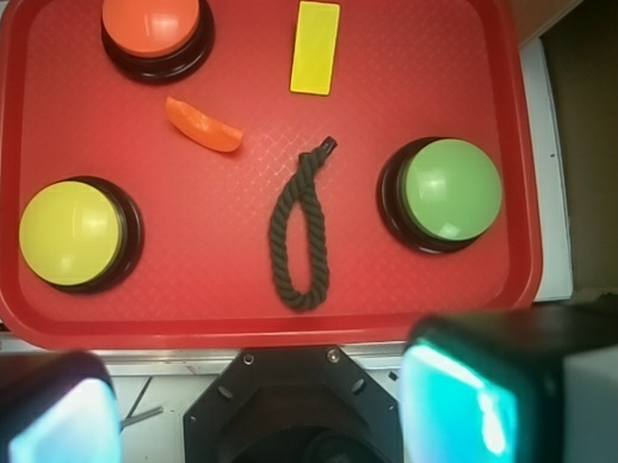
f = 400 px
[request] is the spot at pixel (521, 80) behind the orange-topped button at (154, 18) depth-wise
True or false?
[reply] True
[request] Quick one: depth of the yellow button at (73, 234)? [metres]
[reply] Looks like 0.246 m.
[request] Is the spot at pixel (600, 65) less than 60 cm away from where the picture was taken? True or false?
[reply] True
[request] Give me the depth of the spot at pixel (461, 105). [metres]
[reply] Somewhere near 0.327 m.
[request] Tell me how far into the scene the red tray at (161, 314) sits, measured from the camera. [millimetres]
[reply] Its depth is about 282 mm.
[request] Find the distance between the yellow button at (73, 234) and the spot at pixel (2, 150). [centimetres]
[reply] About 9.8 cm, straight-line.
